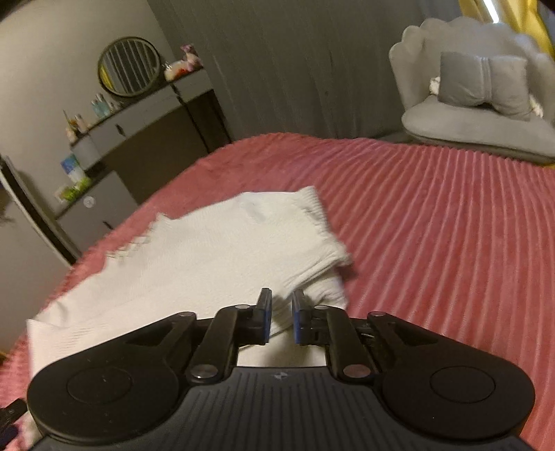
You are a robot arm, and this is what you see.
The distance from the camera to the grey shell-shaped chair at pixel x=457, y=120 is 464 mm.
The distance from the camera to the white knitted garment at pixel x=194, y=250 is 257 mm.
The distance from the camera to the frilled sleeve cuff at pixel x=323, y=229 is 199 mm.
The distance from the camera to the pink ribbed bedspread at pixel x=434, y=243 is 178 mm.
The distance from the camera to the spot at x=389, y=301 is 159 mm.
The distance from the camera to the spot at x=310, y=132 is 1149 mm.
